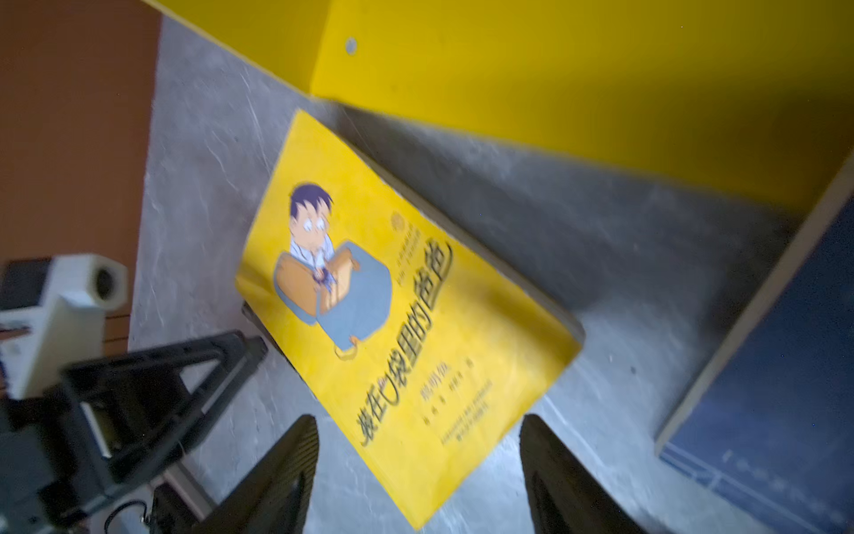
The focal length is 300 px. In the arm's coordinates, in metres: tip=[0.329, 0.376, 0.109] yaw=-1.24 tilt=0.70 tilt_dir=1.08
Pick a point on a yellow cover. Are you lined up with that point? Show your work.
Yellow cover: at (425, 351)
Spot straight below the gripper: (474, 372)
Offset right in the picture: about -0.029 m
Offset up in the picture: about 0.006 m
Picture right, in the arm's axes = (cos(yaw), sin(yaw)) = (cos(-1.24), sin(-1.24)) = (0.325, -0.946)
Picture up, in the arm's axes = (-sin(yaw), cos(yaw)) = (0.946, 0.325)
Move = offset right * picture right + offset up * picture up = -0.029 * (0.325, -0.946) + 0.006 * (0.946, 0.325) = (-0.004, 0.029) m
Target = tip + move = (0.329, 0.376) + (-0.004, 0.029) = (0.325, 0.405) m
Distance to move = sqrt((-0.004)^2 + 0.029^2) = 0.029 m
Lined up (within 0.02 m)? 0.029 >= 0.02, so no
